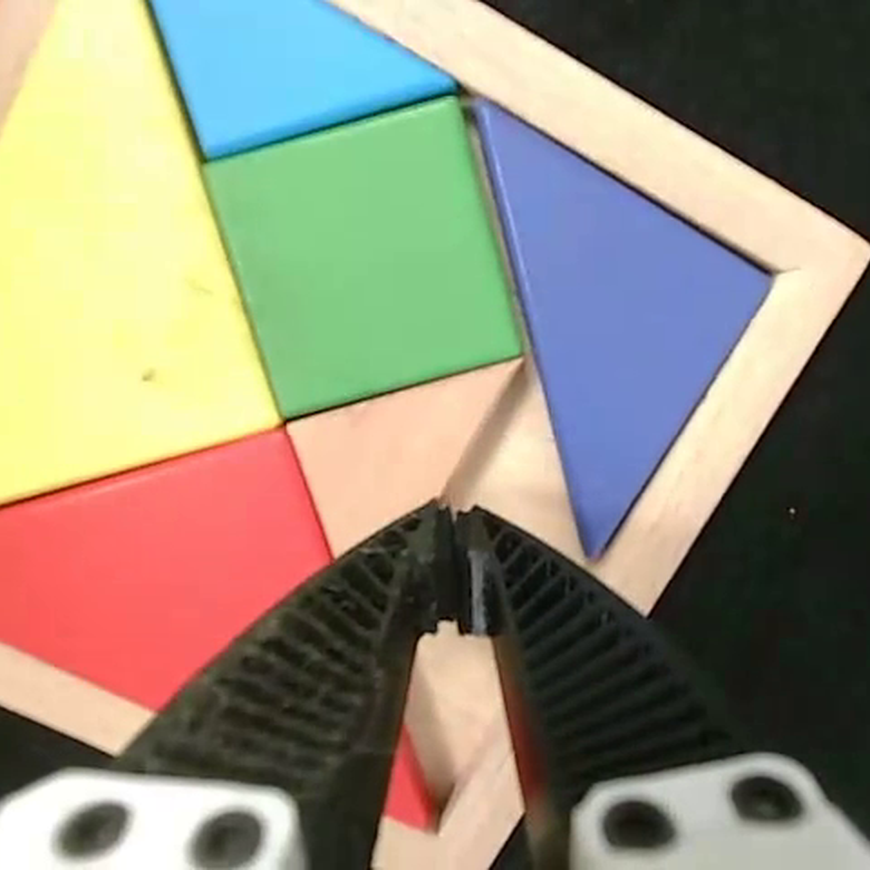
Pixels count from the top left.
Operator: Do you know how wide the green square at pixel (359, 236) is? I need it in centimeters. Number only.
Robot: 3.6
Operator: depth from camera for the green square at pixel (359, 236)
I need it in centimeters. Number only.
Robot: 11.4
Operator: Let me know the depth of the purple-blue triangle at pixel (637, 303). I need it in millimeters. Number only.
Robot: 118
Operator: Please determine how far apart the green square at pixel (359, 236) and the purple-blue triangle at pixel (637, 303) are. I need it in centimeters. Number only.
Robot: 4.0
